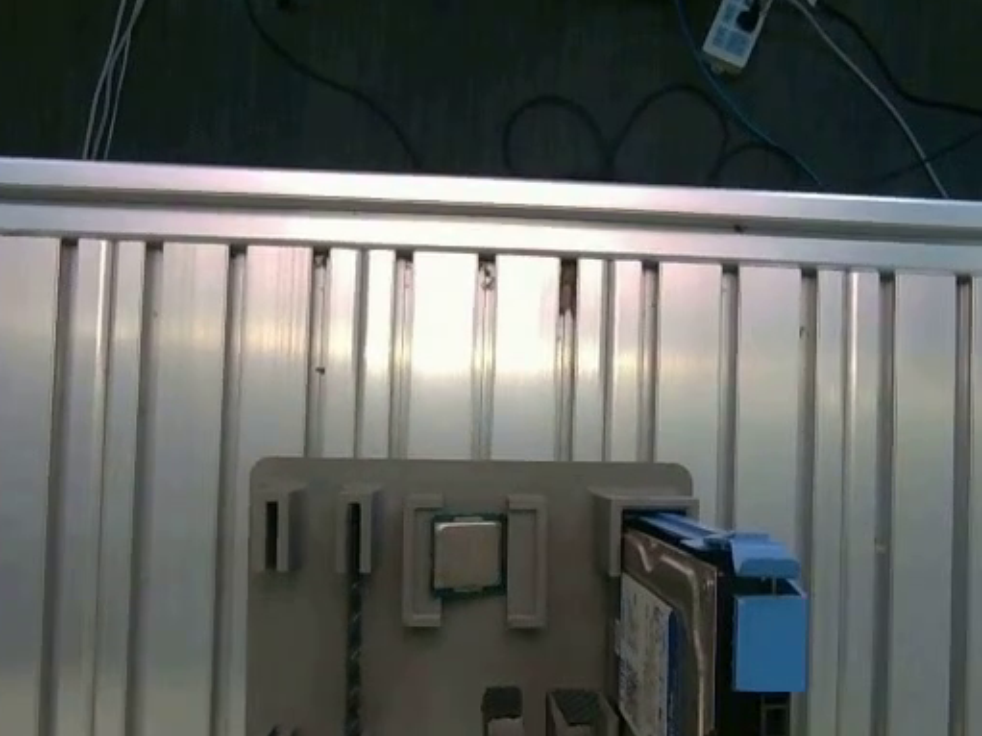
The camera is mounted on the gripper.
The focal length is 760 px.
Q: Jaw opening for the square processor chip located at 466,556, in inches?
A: 1.3
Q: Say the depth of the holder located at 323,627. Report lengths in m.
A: 0.353
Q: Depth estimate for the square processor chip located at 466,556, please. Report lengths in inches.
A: 13.7
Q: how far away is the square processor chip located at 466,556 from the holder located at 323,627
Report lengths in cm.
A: 7.5
